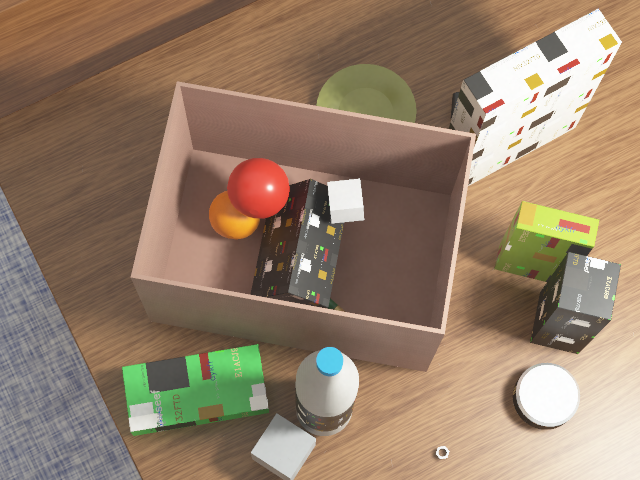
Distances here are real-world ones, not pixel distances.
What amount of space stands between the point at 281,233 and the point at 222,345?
0.175 m

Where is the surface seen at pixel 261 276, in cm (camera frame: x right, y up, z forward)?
(-7.8, -4.9, 170.6)

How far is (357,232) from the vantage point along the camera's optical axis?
1.783 meters

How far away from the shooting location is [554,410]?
1.681 m

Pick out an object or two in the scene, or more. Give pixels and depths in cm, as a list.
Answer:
- box (575, 303): 156.2 cm

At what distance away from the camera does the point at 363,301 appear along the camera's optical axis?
5.753ft

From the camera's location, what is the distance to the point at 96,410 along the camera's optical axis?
2.491 m

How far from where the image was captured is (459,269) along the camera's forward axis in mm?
1773

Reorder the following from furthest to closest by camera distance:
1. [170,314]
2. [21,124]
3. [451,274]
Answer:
1. [21,124]
2. [170,314]
3. [451,274]

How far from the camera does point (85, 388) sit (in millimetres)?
2503

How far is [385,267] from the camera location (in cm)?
176.9

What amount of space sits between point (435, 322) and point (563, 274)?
177 mm

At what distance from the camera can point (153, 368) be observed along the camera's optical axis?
168.6 centimetres

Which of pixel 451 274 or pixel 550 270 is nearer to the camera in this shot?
pixel 451 274

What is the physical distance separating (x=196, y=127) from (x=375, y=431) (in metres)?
0.473

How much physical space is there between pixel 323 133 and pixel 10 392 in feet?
3.655

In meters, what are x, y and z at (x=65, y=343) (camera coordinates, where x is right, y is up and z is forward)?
(-0.502, -0.204, 2.529)

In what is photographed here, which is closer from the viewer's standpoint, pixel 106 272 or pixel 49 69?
pixel 106 272
